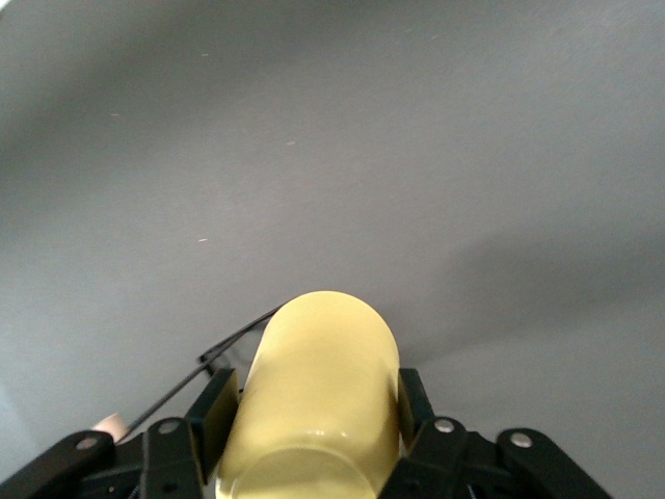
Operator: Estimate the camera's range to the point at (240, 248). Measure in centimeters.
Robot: 38.5
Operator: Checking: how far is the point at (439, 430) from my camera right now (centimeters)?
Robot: 11.2
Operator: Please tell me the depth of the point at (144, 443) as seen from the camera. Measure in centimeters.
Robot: 10.6
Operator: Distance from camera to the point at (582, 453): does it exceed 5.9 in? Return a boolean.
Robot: True
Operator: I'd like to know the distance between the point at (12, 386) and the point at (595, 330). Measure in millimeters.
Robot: 653
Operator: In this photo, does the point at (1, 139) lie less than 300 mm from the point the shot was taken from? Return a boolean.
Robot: False
